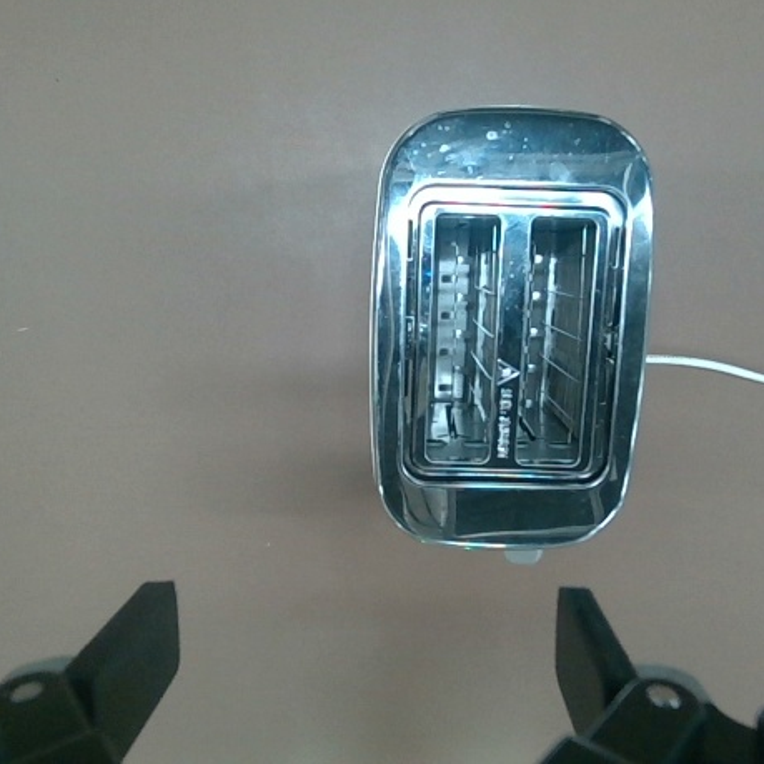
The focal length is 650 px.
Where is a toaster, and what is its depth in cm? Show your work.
Location: (511, 333)
Edges: (496, 547), (521, 108)
Apparent size = sqrt((521 - 496)**2 + (547 - 108)**2) = 440 px
Actual size ~ 24.5 cm
Distance = focal length * actual size / apparent size = 650 * 24.5 / 440 = 36.2 cm
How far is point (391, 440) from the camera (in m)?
0.368
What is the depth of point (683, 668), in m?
0.591
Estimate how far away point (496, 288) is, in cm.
36.2
